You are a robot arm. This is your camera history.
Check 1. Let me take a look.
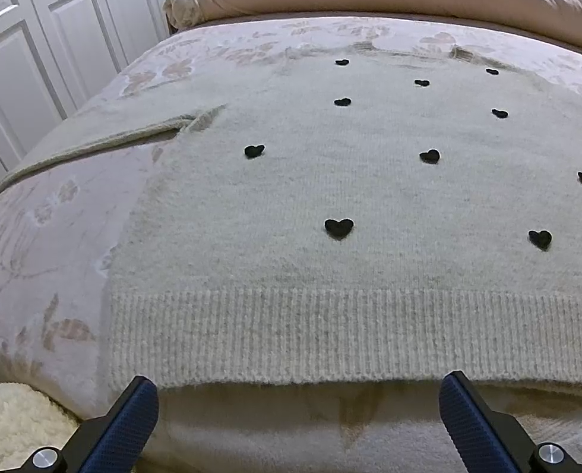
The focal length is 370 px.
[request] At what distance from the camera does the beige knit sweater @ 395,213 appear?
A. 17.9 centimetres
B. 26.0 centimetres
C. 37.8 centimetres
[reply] B
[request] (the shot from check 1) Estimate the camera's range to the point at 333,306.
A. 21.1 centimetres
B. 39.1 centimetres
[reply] A
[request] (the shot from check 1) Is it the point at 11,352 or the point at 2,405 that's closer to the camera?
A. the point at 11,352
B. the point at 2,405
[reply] B
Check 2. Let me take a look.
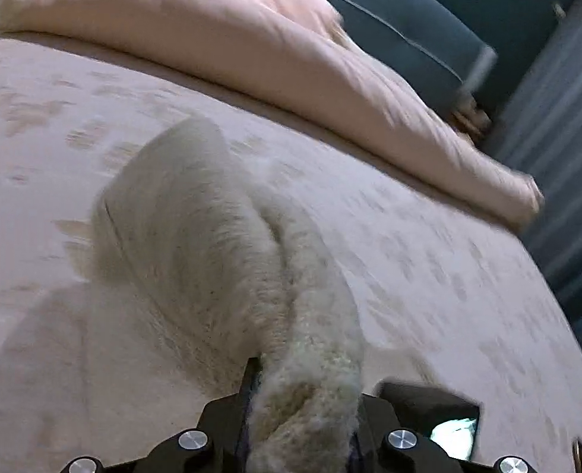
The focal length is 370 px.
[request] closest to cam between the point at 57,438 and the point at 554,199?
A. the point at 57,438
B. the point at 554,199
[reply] A
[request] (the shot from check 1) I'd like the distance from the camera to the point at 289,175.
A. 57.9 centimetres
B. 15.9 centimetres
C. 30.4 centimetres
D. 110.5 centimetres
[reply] C
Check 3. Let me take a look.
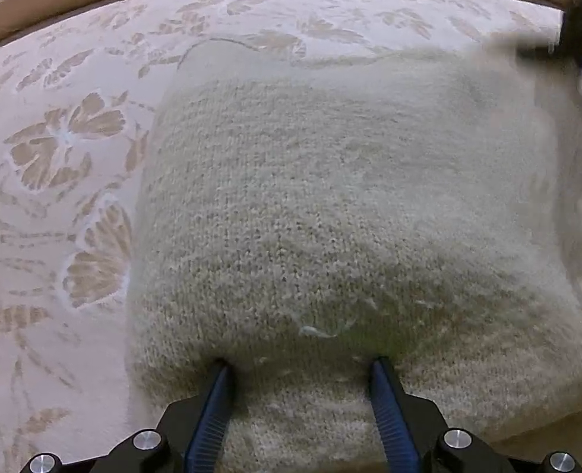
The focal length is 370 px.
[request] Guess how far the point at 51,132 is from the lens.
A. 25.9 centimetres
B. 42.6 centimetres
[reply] A
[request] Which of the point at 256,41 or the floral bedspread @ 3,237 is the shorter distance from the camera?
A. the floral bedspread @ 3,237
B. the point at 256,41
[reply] A
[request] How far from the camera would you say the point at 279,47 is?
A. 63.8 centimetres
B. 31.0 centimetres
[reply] B
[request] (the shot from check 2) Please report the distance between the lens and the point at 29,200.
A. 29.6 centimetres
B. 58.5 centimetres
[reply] A
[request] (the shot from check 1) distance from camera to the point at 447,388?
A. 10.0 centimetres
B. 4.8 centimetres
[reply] A
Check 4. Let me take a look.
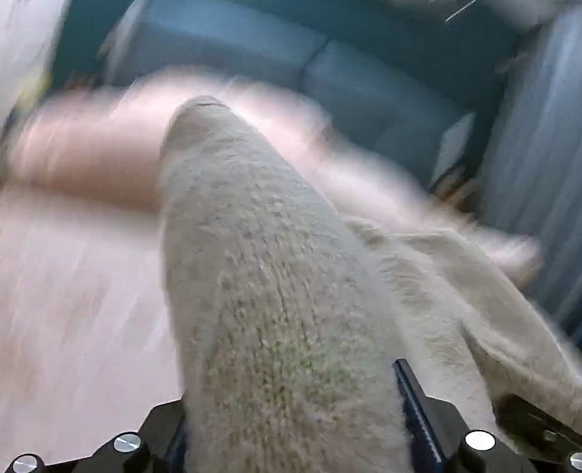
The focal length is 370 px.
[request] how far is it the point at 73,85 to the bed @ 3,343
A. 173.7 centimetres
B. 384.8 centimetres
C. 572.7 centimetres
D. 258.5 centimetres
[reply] A
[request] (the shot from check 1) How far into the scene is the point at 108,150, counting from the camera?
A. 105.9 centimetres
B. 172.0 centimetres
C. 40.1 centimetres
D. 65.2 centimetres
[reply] C
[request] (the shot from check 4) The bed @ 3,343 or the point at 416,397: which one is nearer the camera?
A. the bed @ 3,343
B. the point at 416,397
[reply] B
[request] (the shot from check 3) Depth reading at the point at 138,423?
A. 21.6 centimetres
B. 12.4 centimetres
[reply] B
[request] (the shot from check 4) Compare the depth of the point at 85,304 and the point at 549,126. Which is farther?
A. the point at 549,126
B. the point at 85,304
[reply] A
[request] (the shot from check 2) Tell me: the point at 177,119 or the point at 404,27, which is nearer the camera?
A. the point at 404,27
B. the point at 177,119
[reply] B
